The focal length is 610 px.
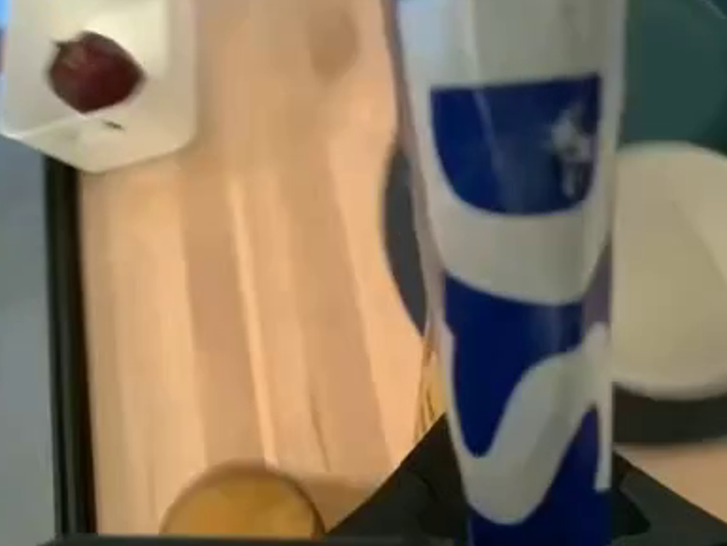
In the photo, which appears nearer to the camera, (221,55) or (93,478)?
(93,478)

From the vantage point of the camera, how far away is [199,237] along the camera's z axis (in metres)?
0.54

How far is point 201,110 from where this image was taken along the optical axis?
58.3 cm

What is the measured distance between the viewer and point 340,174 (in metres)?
0.52

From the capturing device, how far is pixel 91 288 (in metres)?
0.56

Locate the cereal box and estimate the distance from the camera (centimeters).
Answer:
(529,528), 5.8 centimeters

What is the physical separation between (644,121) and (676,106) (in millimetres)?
26

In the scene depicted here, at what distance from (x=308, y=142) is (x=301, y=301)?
141 mm

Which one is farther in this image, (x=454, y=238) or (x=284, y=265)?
(x=284, y=265)

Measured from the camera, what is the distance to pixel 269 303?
49.8 cm

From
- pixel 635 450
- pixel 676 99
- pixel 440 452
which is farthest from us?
pixel 676 99

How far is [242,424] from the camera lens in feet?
1.55

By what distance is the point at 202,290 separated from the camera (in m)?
0.52

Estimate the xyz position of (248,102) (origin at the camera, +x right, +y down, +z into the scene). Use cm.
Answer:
(-10.0, -15.1, 56.9)

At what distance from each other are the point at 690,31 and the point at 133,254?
0.49m

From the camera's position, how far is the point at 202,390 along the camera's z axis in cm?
49.3

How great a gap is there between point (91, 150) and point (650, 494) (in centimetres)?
56.7

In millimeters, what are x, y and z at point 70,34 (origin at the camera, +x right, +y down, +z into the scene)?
(-277, -227, 632)
